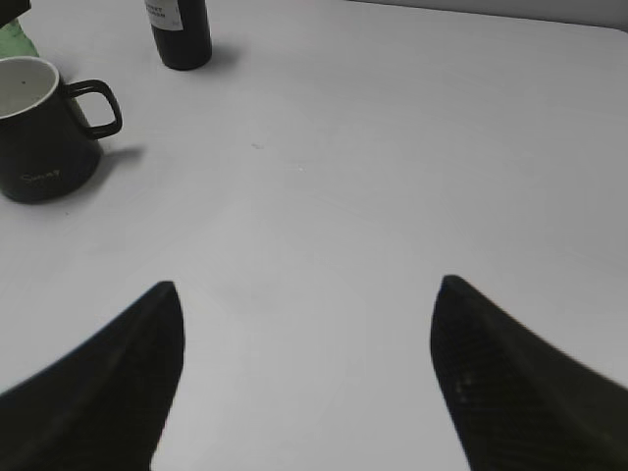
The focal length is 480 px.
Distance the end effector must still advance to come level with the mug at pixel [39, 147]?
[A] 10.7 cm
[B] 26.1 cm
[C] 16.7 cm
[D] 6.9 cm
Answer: [B]
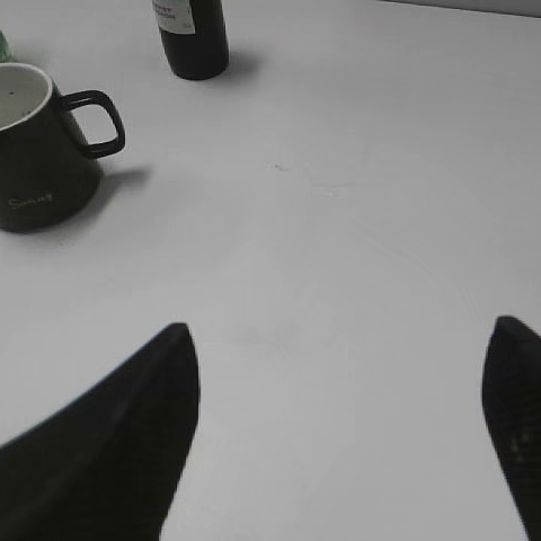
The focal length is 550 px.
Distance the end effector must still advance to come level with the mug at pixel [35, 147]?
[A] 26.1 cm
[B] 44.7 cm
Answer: [A]
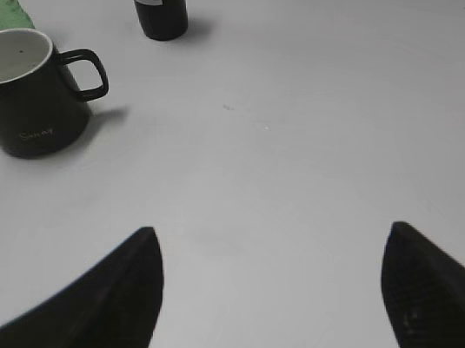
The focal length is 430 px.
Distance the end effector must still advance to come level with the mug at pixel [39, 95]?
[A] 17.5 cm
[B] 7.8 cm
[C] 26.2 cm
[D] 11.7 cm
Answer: [C]
